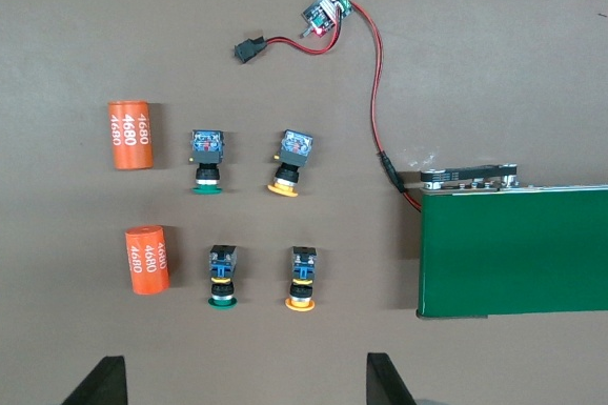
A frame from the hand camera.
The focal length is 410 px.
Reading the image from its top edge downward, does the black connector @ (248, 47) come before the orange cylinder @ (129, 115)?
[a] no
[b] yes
b
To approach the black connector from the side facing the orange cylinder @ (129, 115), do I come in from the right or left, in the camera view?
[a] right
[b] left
b
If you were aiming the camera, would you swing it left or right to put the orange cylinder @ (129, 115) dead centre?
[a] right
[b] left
b
